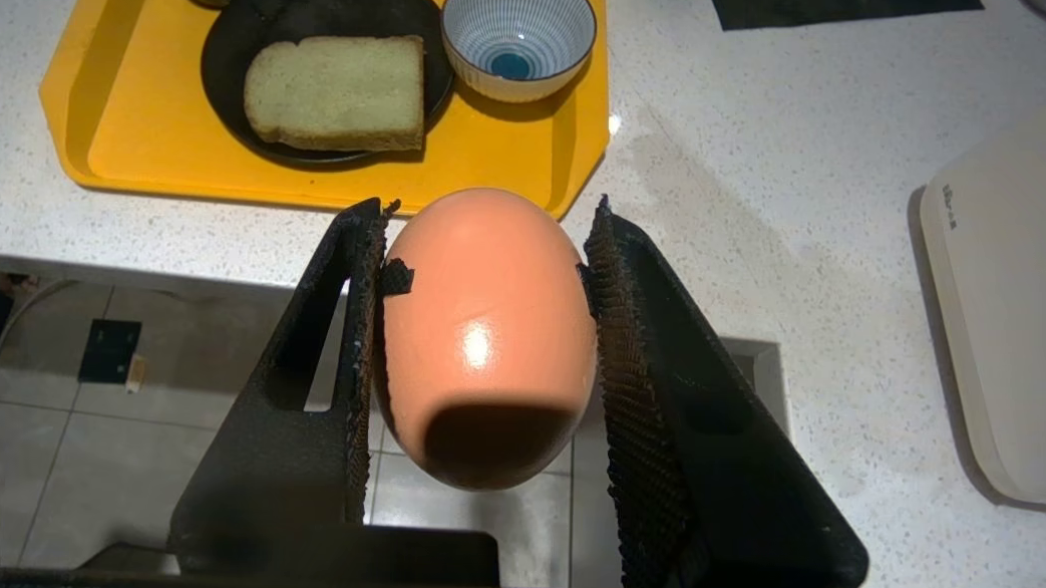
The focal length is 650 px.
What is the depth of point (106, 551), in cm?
112.3
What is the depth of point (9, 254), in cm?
46.4
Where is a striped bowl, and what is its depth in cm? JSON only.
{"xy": [517, 20], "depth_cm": 51.0}
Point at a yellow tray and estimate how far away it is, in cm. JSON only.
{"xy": [143, 140], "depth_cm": 50.3}
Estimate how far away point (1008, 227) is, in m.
0.394
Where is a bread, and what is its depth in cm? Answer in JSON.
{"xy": [330, 85], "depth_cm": 49.2}
